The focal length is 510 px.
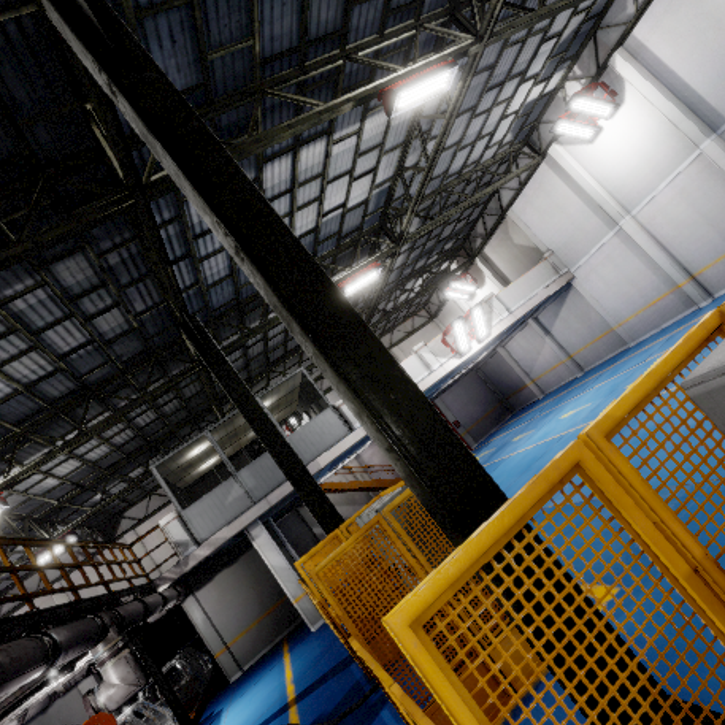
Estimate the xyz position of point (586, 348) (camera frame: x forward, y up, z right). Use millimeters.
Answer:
(24131, 709, 10710)

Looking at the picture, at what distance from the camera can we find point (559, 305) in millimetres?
23981

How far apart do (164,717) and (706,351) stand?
16858mm

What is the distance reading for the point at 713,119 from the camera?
14426mm

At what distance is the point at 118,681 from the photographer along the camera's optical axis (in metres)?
8.45

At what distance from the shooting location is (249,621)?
19.1m

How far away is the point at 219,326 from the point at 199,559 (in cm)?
724

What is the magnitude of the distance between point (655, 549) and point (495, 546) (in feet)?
1.96

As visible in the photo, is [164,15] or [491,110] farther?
[491,110]

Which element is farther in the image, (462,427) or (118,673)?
(462,427)

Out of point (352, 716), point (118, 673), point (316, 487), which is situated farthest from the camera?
point (316, 487)

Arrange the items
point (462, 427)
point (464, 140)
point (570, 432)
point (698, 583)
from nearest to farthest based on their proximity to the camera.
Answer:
point (698, 583), point (570, 432), point (464, 140), point (462, 427)

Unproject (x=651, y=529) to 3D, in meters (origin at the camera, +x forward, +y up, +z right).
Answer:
(1.84, -0.60, 1.05)

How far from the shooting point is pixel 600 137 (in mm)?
17426

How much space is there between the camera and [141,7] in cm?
658

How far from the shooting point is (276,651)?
17.5m

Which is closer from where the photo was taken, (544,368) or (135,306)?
(135,306)

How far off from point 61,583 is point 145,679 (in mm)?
21046

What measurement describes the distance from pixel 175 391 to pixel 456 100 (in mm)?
12951

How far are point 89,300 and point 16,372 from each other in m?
2.42

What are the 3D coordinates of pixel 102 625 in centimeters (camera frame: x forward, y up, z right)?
(838, -425, -420)

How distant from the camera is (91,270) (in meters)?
10.2

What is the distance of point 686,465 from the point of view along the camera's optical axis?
282 inches
